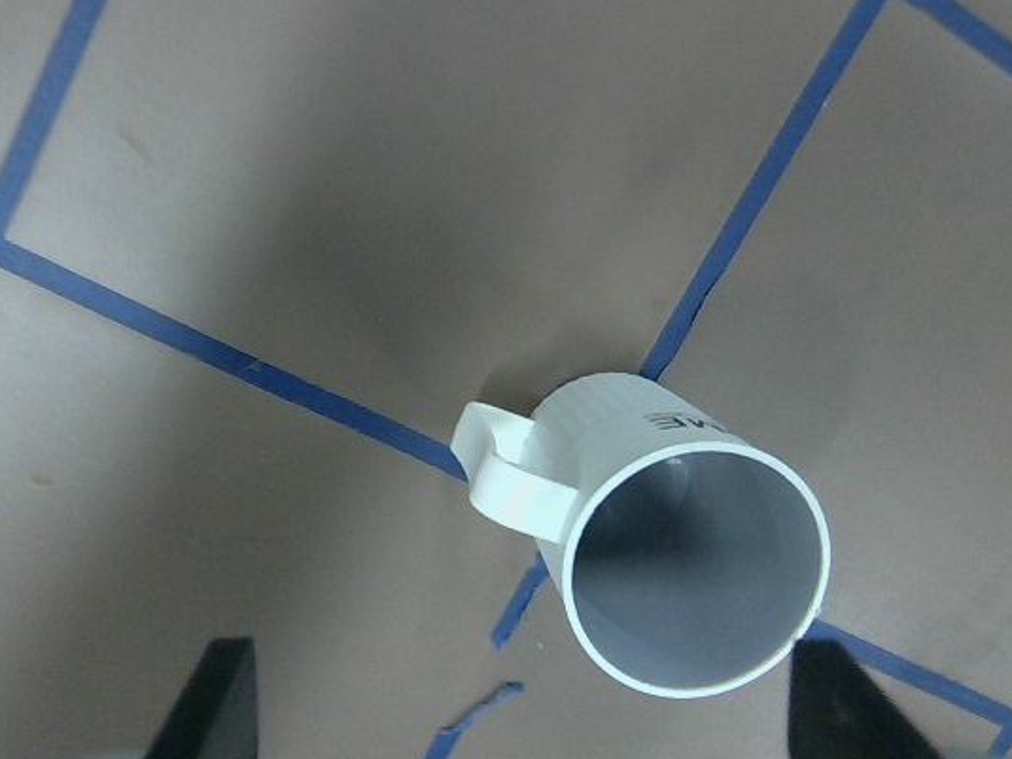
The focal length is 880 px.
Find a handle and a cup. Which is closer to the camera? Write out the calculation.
Handle: pixel (532, 504), depth: about 26.4 cm
Cup: pixel (683, 542), depth: about 33.0 cm
Comparison: 26.4 < 33.0
Closer: handle
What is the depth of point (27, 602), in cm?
34.0
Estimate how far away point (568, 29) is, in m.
0.315
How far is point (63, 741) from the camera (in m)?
0.355
